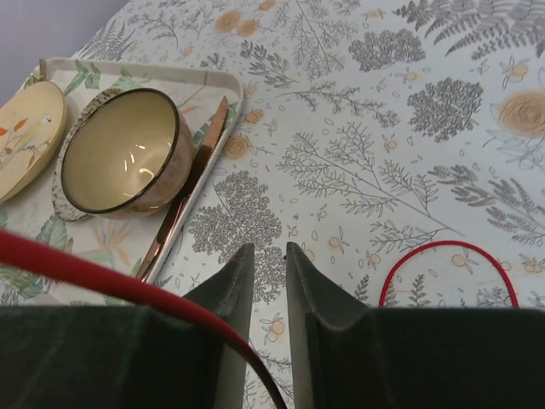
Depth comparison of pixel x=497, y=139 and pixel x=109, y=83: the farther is pixel x=109, y=83.
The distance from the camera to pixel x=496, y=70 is twenty-seven centimetres.
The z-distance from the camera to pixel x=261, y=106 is thirty-five centimetres.
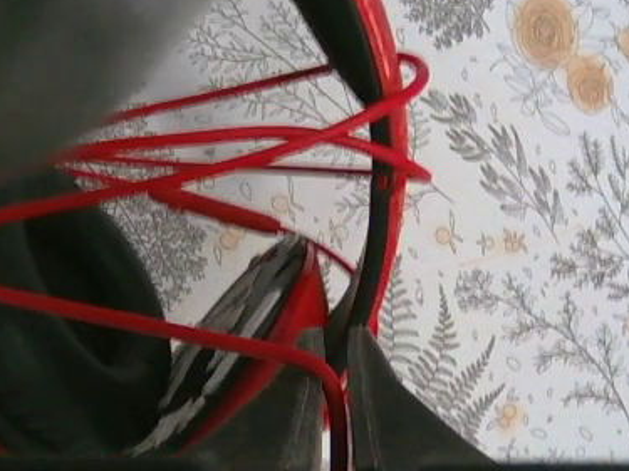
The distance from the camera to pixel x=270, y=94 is thirty-two centimetres.
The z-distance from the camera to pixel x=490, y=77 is thirty-five centimetres.
